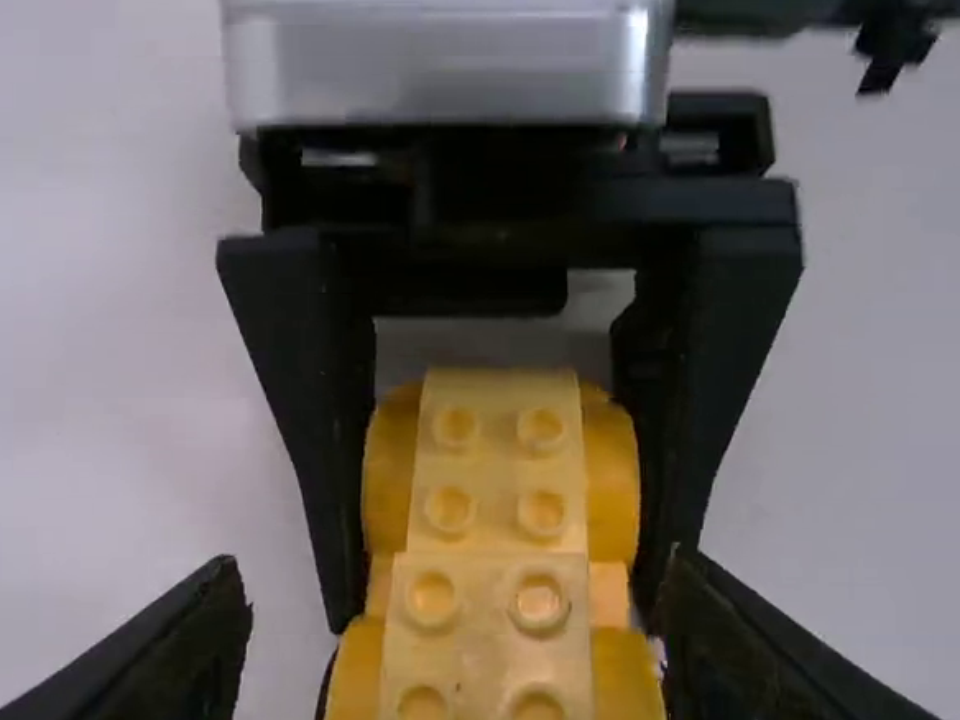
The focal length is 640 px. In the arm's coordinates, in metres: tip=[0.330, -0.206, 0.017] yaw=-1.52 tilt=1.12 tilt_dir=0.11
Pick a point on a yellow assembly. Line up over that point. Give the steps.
Yellow assembly: pixel (498, 461)
Where the gripper would land: (460, 607)
Error right in the image: about 0.007 m
Error up in the image: about 0.027 m
Image right, in the arm's axes = (cos(yaw), sin(yaw)) = (cos(-1.52), sin(-1.52)) = (0.051, -0.999)
Image up, in the arm's axes = (-sin(yaw), cos(yaw)) = (0.999, 0.051)
Move = error right * image right + error up * image up = 0.007 * (0.051, -0.999) + 0.027 * (0.999, 0.051) = (0.027, -0.006) m
New position = tip + move = (0.330, -0.206) + (0.027, -0.006) = (0.357, -0.212) m
Length of the move = sqrt(0.027^2 + (-0.006)^2) = 0.028 m
Lined up before the move (within 0.02 m)? 0.028 >= 0.02, so no
